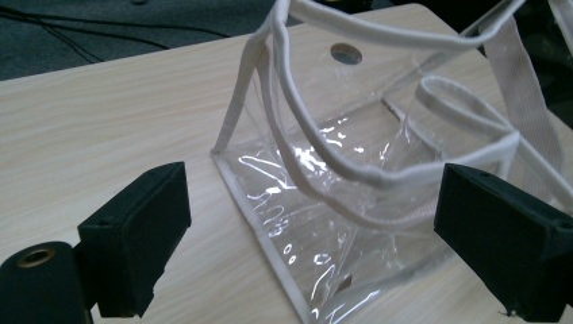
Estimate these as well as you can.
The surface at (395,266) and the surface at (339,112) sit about 7.6 inches from each other.
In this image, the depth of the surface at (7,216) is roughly 9.6 inches.
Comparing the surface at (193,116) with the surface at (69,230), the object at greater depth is the surface at (193,116).
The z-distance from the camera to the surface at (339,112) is 14.8 inches.
